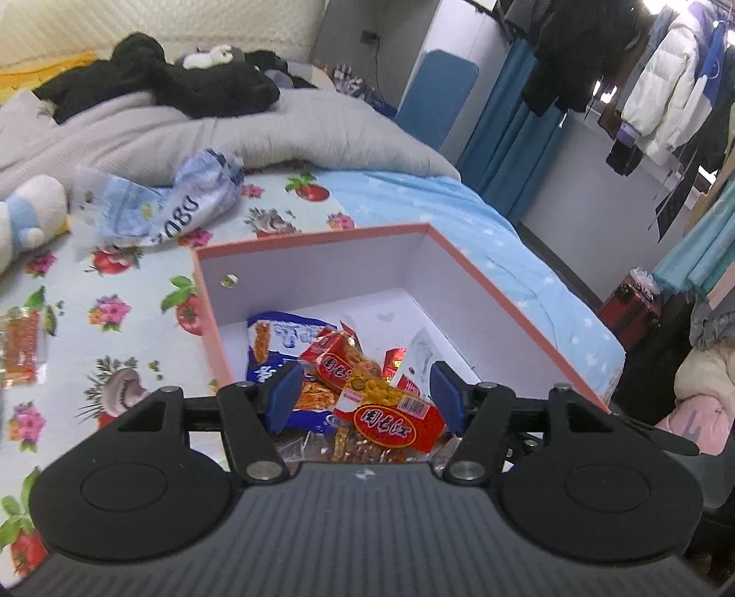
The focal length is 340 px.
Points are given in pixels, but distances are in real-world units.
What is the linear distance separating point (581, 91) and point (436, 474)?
1511mm

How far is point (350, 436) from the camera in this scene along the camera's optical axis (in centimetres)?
27.3

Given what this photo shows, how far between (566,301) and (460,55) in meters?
1.706

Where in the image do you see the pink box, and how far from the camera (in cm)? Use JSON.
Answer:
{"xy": [468, 306], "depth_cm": 42.3}

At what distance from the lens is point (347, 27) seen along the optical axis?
1598 millimetres

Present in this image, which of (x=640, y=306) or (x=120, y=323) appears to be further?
(x=640, y=306)

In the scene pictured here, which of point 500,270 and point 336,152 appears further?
point 336,152

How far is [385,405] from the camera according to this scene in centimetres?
28.3

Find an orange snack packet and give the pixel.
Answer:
(20,351)

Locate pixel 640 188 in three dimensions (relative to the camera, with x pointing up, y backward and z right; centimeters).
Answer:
(58.2, -146.9, 159.5)

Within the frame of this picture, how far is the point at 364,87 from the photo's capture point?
180.6 centimetres

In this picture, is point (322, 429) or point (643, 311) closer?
point (322, 429)

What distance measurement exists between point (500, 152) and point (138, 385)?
2.386m

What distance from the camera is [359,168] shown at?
0.771 m

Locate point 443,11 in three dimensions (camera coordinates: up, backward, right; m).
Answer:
(1.473, -1.350, 0.407)

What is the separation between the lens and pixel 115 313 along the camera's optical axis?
332 millimetres

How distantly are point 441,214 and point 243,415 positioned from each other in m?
0.731

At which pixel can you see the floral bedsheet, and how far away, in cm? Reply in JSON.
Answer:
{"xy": [115, 317], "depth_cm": 32.9}

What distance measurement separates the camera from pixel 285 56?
1.551 m

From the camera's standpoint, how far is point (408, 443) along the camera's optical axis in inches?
10.87

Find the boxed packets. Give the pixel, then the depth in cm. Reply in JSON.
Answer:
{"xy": [390, 420], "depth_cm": 28.1}
